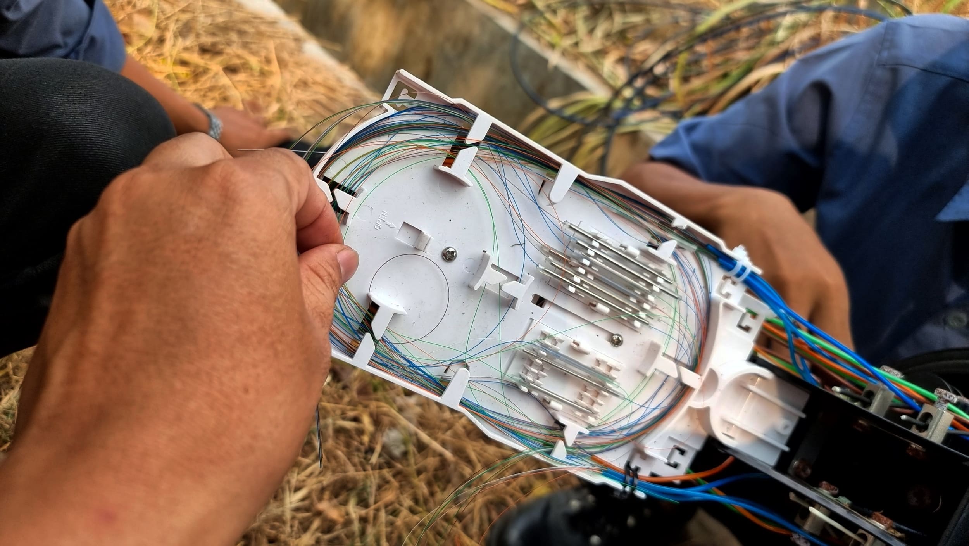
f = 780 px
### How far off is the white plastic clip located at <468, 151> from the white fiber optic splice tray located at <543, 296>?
It comes to 6.0 centimeters.

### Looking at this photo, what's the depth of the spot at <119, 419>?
About 17.6 centimeters from the camera.

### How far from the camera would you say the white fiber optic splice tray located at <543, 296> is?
Roughly 28.8 centimeters.

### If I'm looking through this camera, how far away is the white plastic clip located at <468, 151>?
Around 27.2 centimeters.

